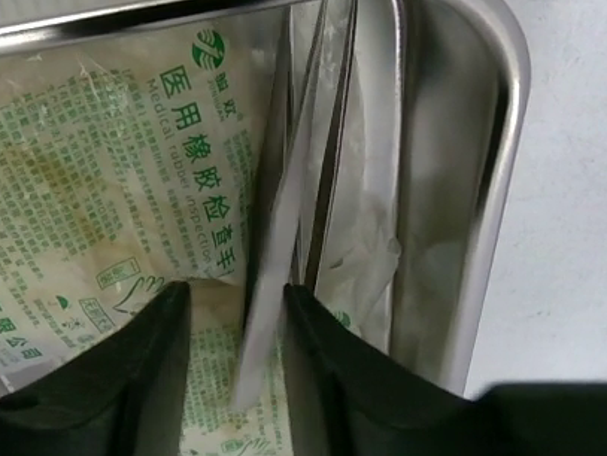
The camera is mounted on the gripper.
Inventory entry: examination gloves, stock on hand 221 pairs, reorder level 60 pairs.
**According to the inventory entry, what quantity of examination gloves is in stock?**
221 pairs

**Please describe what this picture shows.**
A metal tray holds metal tweezers and packaging printed with green text, with two dark gripper fingers in the foreground.

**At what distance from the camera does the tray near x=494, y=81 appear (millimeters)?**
112 mm

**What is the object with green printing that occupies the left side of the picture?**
A medical rubber glove packet

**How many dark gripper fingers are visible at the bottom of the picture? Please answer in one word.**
Two

